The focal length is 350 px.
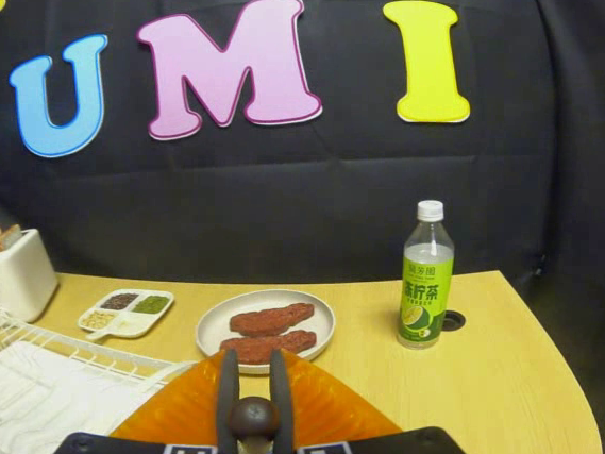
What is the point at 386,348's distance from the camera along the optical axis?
1.401ft

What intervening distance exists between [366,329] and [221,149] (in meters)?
0.446

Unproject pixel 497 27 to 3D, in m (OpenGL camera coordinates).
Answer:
(0.443, 0.478, -0.541)

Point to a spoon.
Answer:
[255, 418]

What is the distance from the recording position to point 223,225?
2.244 ft

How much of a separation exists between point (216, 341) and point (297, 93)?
503mm

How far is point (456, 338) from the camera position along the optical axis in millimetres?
419

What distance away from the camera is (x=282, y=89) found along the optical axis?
0.595 meters

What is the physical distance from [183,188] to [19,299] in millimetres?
419

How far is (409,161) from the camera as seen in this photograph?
0.638m

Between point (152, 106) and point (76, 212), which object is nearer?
point (152, 106)

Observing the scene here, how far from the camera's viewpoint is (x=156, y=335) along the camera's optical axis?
0.485 meters

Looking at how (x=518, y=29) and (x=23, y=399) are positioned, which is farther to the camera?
(x=518, y=29)

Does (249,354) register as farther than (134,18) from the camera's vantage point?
No

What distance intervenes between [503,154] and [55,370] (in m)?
0.922

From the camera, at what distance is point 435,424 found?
28.0 cm

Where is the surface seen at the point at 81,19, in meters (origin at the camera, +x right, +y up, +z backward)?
(-0.488, 0.547, -0.535)

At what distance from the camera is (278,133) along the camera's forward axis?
2.043ft
